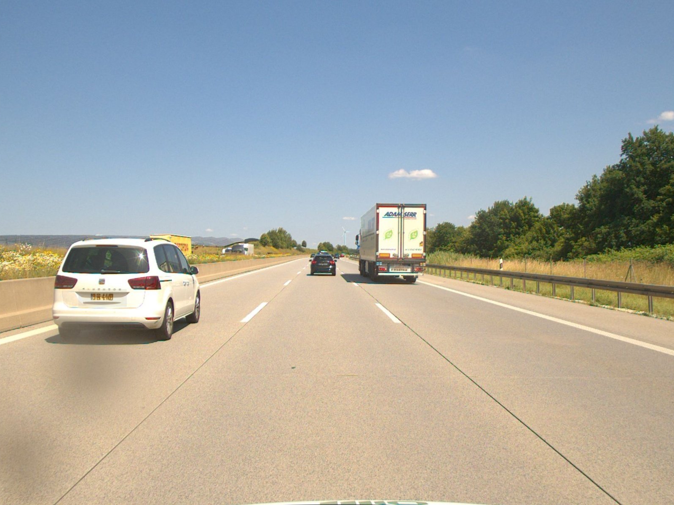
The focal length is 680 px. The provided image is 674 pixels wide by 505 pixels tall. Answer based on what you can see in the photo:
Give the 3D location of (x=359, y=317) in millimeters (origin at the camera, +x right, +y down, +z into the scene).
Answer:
(529, 1464, 16136)

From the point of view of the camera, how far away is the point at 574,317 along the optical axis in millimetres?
16923

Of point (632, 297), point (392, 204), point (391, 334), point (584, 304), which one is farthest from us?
point (392, 204)

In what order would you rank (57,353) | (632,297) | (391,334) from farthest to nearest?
(632,297), (391,334), (57,353)

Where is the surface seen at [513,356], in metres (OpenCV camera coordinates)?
(2.66, 1.49, 10.26)

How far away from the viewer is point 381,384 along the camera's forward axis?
25.9 ft

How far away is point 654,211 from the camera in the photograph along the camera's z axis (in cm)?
7060

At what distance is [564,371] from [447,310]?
9197 millimetres

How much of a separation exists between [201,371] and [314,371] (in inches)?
56.9

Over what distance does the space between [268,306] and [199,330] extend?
6272 mm

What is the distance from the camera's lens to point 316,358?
32.0ft

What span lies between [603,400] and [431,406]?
1887 millimetres

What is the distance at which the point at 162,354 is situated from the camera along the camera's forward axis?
10064 millimetres

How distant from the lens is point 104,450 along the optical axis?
519cm

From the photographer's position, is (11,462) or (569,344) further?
(569,344)

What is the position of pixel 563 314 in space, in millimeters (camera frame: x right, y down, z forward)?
(5888, 1533, 17738)

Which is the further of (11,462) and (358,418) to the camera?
(358,418)

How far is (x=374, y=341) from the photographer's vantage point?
38.1ft

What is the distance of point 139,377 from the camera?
8219mm

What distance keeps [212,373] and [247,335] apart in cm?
385

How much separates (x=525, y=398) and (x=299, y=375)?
273cm

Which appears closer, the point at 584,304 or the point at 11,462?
the point at 11,462

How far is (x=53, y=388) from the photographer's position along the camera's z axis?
7.59 m
